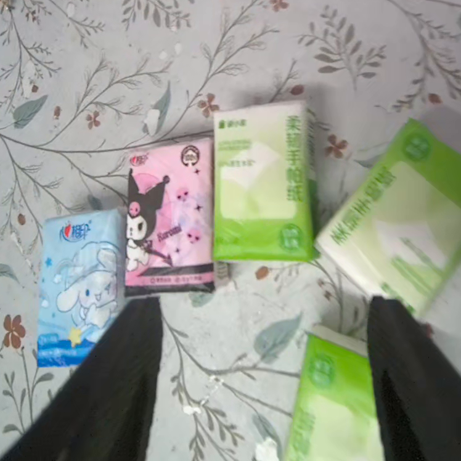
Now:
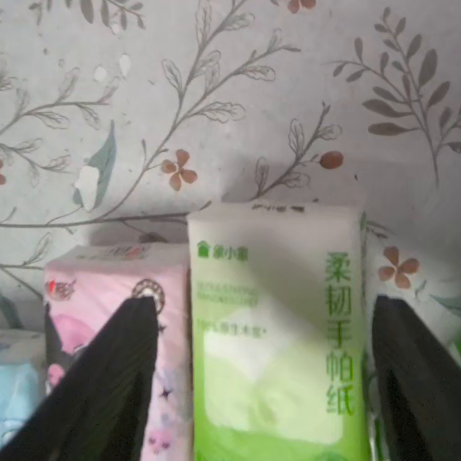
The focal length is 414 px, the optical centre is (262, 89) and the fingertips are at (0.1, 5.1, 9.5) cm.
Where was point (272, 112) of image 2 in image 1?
[264, 66]
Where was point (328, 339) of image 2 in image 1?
[287, 160]
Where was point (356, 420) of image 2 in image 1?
[304, 205]
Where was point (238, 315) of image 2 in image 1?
[240, 155]
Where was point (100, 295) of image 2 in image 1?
[163, 158]
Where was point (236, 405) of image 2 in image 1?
[238, 205]
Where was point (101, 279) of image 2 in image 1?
[164, 149]
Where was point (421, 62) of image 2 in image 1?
[346, 32]
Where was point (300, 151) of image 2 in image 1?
[279, 86]
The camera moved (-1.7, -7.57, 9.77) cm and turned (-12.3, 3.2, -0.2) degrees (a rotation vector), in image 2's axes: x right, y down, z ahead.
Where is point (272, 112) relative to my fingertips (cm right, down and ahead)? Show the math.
In image 1: (264, 66)
Lens distortion: small
Without the rotation = (264, 66) rotated by (12.3, -3.2, 0.2) degrees = (241, -26)
Shift in y = -26 − 112 = -138 px
Pixels from centre = -26 − 89 = -115 px
Depth = (focal length × move down − pixels from centre × move ahead) / shift = (414 × (-7.57) − (-115) × 9.77) / (-138) = (-3133.98 − (-1123.55)) / (-138) = -2010.43 / (-138) = 14.6 cm
Right of the camera = (x − centre x) × depth / focal length = (272 − 262) × 14.6 / 414 = 0.4 cm
Down from the camera = (y − centre y) × depth / focal length = (112 − 89) × 14.6 / 414 = 0.8 cm
From the fingertips = (right, down, depth) − fingertips = (0.4, 0.8, 14.6) − (0.1, 5.1, 9.5) = (0.3, -4.3, 5.1) cm
Is that point where the fingertips would close? no
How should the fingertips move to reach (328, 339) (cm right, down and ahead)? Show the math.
In image 1: (287, 160)
Lens distortion: small
Without the rotation = (287, 160) rotated by (12.3, -3.2, 0.2) degrees = (263, 70)
Shift in y = 70 − 339 = -269 px
Pixels from centre = 70 − 89 = -19 px
Depth = (focal length × move down − pixels from centre × move ahead) / shift = (414 × (-7.57) − (-19) × 9.77) / (-269) = (-3133.98 − (-185.63)) / (-269) = -2948.35 / (-269) = 11.0 cm
Right of the camera ≈ 1.7 cm
Down from the camera ≈ 6.2 cm
From the fingertips = (right, down, depth) − fingertips = (1.7, 6.2, 11.0) − (0.1, 5.1, 9.5) = (1.6, 1.1, 1.5) cm
Is that point where the fingertips would close? maybe
